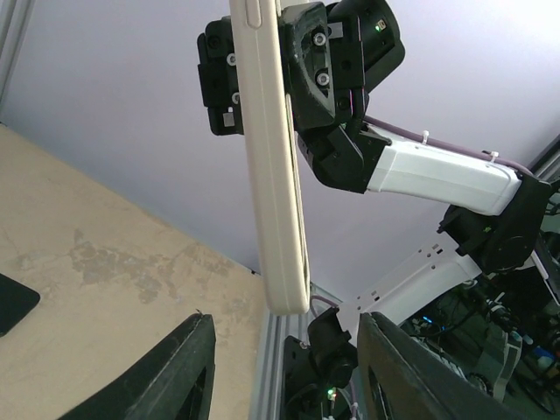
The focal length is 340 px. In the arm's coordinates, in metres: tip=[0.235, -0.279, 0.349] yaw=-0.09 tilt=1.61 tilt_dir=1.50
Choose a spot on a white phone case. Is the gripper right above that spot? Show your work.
White phone case: at (265, 101)
Spot straight below the gripper: (285, 332)
Offset right in the picture ~ -0.037 m
Offset up in the picture ~ 0.019 m
Picture right, in the arm's axes = (cos(yaw), sin(yaw)) = (cos(-0.09), sin(-0.09)) = (0.996, -0.090)
Picture up, in the arm's axes = (-sin(yaw), cos(yaw)) = (0.090, 0.996)
Move = offset right * picture right + offset up * picture up = -0.037 * (0.996, -0.090) + 0.019 * (0.090, 0.996) = (-0.035, 0.022) m
Target = tip + move = (0.235, -0.279) + (-0.035, 0.022) = (0.200, -0.257) m
Distance to move = sqrt((-0.035)**2 + 0.022**2) = 0.041 m
Lined up (within 0.02 m)? 0.041 >= 0.02, so no
